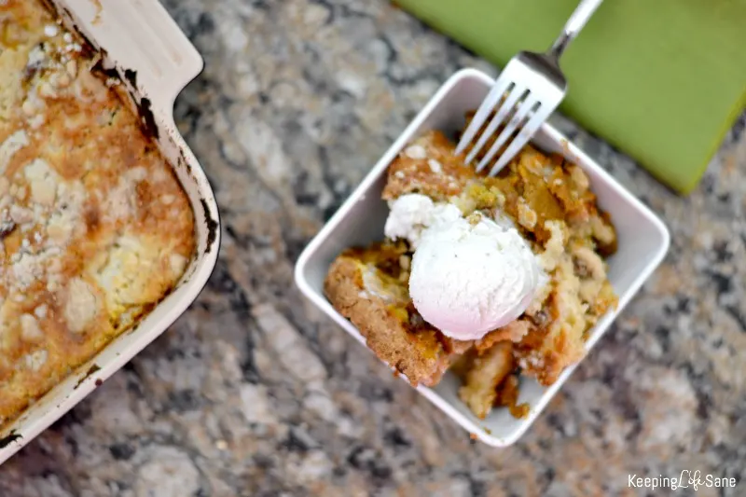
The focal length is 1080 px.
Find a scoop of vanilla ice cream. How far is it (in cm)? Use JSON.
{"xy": [464, 267], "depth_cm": 45.5}
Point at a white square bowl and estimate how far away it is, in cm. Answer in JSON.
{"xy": [374, 214], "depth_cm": 51.7}
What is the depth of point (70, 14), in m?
0.505
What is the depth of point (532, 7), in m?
0.532
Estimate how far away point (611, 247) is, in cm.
51.2
